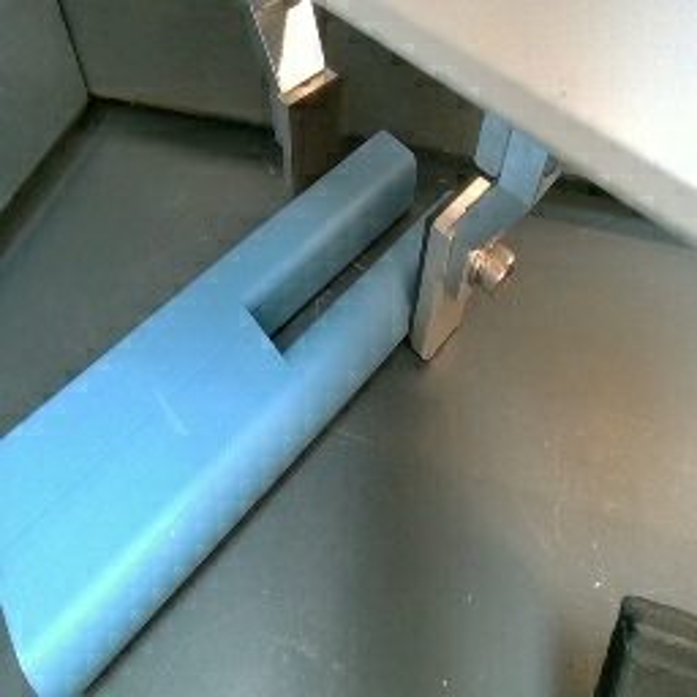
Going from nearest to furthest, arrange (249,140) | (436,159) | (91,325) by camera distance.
(91,325) → (436,159) → (249,140)

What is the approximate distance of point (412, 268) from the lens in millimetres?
144

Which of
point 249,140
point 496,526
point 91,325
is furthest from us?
point 249,140

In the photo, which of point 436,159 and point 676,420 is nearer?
point 676,420

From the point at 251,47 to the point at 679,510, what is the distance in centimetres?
19.3

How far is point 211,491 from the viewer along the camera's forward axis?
0.365ft

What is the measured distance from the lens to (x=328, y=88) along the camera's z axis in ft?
0.49

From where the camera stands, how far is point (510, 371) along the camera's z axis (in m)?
0.14

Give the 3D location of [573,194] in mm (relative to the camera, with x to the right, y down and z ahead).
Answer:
(93, -47, 169)

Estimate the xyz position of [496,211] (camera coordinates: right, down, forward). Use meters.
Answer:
(0.042, -0.029, 0.115)

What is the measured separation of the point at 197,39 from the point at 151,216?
6.3 centimetres

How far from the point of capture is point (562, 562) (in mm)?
111

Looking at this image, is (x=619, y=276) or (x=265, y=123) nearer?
(x=619, y=276)

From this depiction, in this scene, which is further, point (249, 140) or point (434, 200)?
point (249, 140)

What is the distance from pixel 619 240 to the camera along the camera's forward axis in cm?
15.9

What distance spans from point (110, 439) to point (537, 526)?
11.6 cm

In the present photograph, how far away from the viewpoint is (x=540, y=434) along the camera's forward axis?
0.415 feet

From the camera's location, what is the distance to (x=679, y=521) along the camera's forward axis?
0.11 meters

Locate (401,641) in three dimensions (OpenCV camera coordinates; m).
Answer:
(0.015, 0.053, 0.104)

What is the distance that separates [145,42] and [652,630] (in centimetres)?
22.9

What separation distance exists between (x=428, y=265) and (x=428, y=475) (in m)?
0.04

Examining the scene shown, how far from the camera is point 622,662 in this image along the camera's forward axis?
2.88 inches

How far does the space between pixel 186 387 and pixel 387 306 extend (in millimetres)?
65
